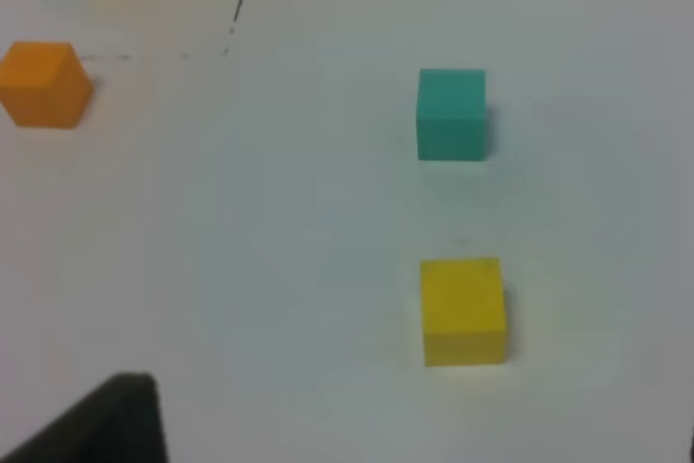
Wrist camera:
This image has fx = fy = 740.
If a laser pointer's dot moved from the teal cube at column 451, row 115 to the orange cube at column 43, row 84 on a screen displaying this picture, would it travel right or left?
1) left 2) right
1)
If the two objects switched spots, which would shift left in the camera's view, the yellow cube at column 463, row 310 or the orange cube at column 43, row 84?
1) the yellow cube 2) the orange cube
1)
